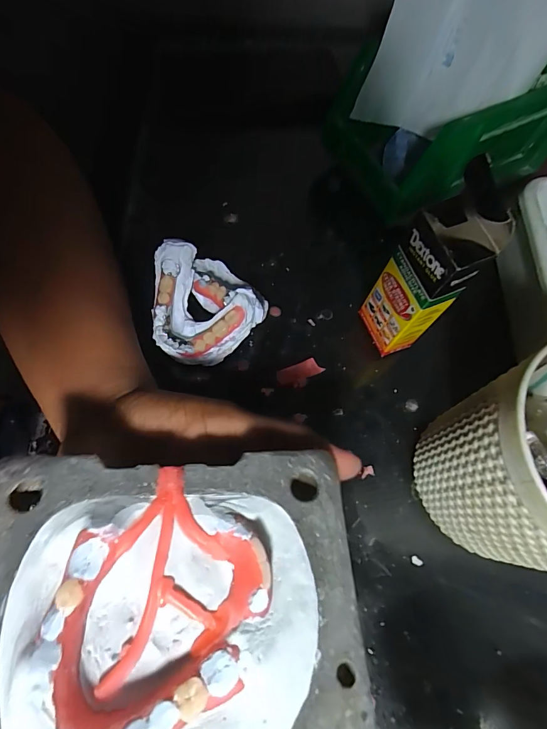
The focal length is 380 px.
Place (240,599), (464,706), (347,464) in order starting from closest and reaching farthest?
(240,599) < (347,464) < (464,706)

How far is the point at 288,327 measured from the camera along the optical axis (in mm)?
283

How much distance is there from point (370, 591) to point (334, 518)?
0.354ft

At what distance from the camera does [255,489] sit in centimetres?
14.4

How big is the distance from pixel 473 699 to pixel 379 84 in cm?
39.5

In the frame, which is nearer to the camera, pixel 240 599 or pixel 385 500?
pixel 240 599

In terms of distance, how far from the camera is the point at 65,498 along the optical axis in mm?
130

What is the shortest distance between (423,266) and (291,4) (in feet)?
1.13

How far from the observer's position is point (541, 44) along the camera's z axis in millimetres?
261

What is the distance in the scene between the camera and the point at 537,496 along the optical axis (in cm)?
14.0

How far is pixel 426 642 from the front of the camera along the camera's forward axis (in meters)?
0.21

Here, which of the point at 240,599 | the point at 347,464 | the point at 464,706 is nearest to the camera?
the point at 240,599

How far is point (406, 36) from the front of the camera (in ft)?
0.90

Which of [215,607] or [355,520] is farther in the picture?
[355,520]

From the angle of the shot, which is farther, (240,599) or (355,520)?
(355,520)

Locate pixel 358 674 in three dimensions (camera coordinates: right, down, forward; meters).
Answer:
(0.027, 0.099, 0.122)

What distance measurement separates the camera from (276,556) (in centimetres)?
13.6

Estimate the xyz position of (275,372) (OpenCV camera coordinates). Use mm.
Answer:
(1, 6, 263)

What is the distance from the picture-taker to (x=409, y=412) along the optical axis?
0.862 ft

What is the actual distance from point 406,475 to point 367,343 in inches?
3.69

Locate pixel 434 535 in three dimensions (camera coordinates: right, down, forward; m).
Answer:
(0.096, 0.103, 0.235)

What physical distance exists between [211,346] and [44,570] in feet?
0.50

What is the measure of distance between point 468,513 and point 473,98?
0.29 m
